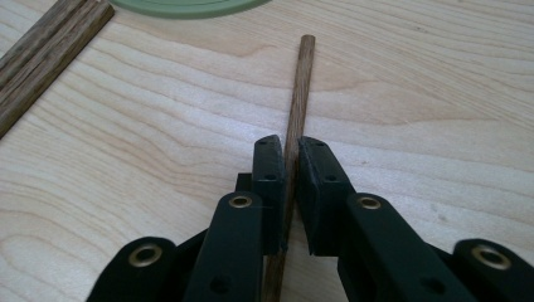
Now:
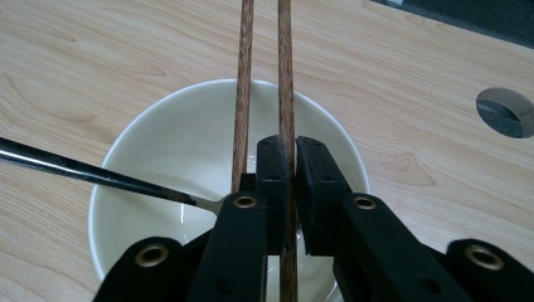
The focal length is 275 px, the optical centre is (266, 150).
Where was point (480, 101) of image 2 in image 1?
out of view
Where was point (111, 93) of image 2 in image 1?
out of view
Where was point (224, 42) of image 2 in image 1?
out of view
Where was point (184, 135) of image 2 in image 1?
out of view
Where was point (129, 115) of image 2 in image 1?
out of view
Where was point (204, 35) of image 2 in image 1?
out of view
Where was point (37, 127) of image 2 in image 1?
out of view
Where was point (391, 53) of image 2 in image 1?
out of view
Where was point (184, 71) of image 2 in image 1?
out of view
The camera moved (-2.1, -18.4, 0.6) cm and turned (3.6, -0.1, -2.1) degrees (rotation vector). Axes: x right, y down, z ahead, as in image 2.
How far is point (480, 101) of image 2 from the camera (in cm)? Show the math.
In image 1: out of view, so can't triangulate
Estimated depth ≈ 23.7 cm
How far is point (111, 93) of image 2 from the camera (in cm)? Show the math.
In image 1: out of view, so can't triangulate
Estimated depth ≈ 22.7 cm
